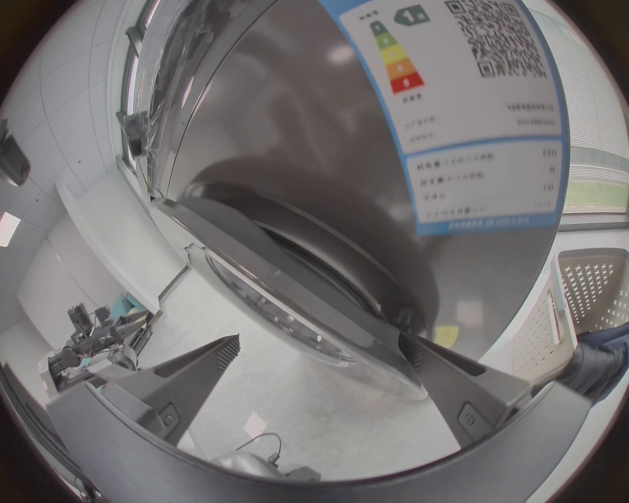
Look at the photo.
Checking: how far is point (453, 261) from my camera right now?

7.1 centimetres

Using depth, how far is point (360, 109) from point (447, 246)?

6.8 centimetres

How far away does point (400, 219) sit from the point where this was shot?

7.1 centimetres

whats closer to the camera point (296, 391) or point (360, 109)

Point (360, 109)

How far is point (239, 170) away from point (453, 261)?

13.1 centimetres

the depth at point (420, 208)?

6.3 centimetres

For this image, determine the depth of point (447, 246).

6.8 centimetres

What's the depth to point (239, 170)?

9.6 centimetres

